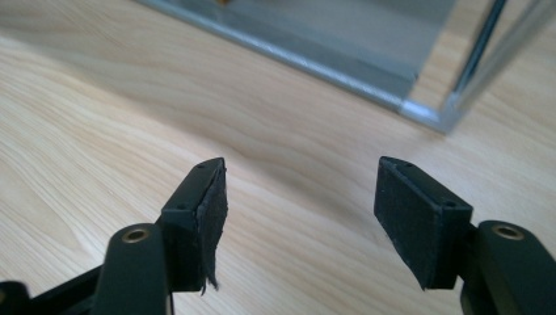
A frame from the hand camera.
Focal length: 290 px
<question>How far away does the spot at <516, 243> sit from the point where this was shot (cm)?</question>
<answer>6.2 cm.</answer>
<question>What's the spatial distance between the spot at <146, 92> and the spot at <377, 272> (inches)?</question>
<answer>8.2 in.</answer>
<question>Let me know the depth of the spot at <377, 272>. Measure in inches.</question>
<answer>6.4 in.</answer>
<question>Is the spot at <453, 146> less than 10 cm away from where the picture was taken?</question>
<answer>No.</answer>
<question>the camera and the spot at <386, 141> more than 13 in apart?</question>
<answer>No.</answer>
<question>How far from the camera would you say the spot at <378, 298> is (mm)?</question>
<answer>157 mm.</answer>
